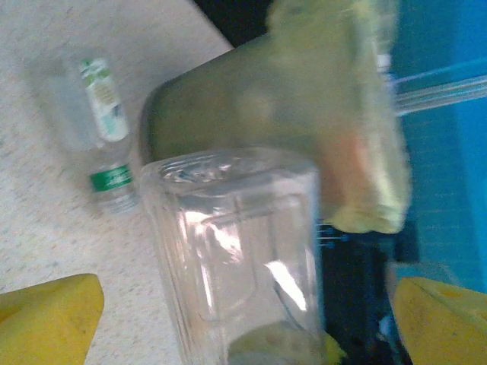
<question>can u tell if the bottle located at x=80, y=99 is left or right of gripper</question>
<answer>Left.</answer>
<question>In image space from the wrist cam, does the gripper go up or down toward the bottle located at x=80, y=99?</question>
<answer>Looks like up.</answer>
<question>Give me the depth of the bottle located at x=80, y=99.</question>
<answer>Depth: 26.5 cm.</answer>
